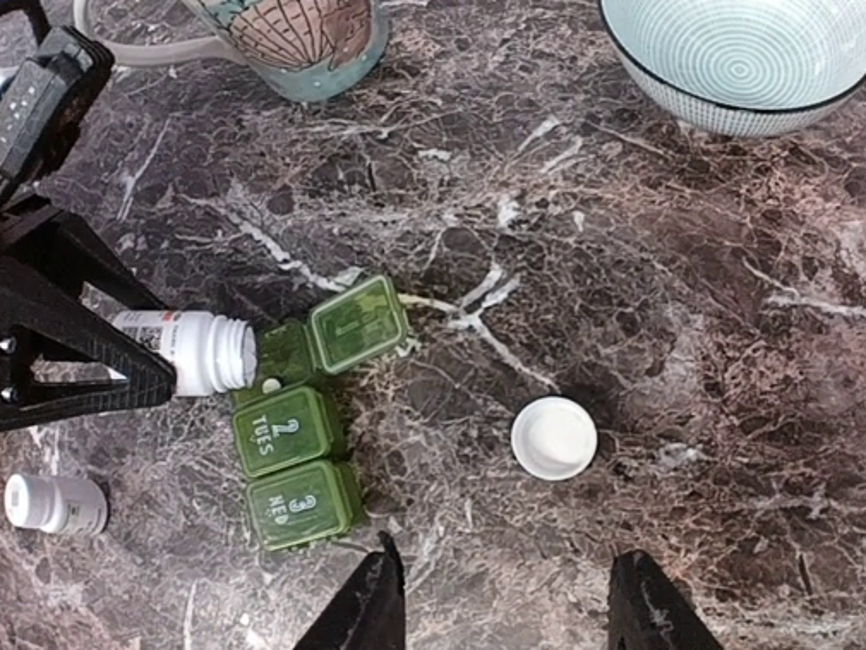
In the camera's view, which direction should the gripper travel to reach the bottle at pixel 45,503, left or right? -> Left.
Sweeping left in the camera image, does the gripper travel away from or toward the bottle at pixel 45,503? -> Toward.
